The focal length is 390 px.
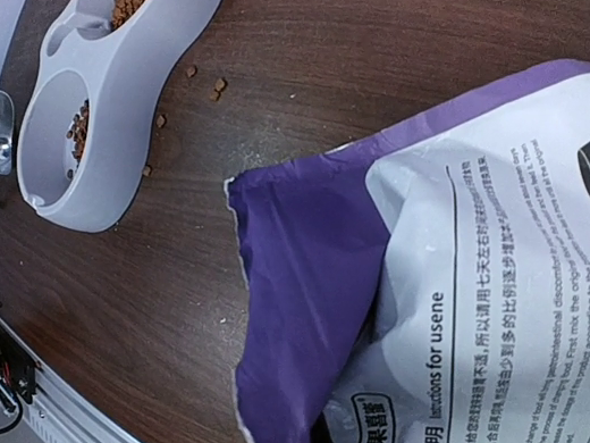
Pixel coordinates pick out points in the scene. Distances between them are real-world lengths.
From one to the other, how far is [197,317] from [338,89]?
0.19m

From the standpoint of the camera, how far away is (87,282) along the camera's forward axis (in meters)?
0.33

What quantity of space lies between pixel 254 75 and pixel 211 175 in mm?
78

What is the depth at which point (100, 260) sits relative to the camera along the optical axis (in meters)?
0.32

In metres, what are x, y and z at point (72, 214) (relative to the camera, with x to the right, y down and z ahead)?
(-0.184, -0.006, 0.282)

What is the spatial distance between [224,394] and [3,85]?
543 mm

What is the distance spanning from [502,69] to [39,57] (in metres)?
0.52

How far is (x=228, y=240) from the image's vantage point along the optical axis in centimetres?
26.3

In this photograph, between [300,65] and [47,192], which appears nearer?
[300,65]

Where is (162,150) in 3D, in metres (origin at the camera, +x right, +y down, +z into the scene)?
(-0.105, -0.057, 0.292)

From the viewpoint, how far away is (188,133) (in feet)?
0.92

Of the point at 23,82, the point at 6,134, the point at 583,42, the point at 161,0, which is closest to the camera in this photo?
the point at 583,42

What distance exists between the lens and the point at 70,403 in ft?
1.14

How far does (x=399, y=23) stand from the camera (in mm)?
218

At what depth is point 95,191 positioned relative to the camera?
0.905ft

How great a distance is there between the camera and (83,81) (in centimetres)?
29.4

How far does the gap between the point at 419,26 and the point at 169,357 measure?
0.30 metres

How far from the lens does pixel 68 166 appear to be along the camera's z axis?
1.114ft

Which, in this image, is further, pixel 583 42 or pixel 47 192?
pixel 47 192

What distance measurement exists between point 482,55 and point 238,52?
0.559ft

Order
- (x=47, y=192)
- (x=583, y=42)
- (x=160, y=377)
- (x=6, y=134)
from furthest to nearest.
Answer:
(x=6, y=134) > (x=47, y=192) > (x=160, y=377) > (x=583, y=42)

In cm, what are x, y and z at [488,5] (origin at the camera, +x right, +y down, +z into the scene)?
(12.2, -13.6, 19.5)
